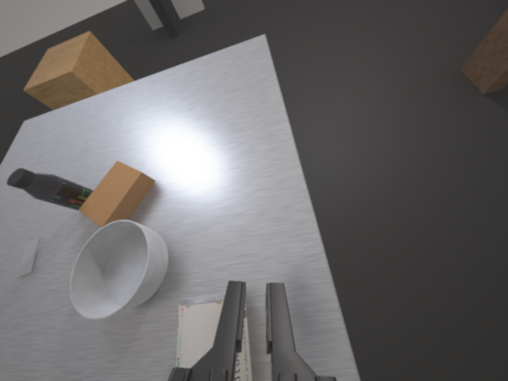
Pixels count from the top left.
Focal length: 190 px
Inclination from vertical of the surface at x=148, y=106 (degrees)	90
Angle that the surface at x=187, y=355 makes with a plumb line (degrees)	74
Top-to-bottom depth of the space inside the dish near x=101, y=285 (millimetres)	44
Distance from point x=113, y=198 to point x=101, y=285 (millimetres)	137
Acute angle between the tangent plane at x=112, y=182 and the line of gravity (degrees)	90
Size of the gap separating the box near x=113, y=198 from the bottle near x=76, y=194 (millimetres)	20
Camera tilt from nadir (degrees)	27
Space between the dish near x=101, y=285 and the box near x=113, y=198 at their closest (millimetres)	14
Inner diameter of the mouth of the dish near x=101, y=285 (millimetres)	122
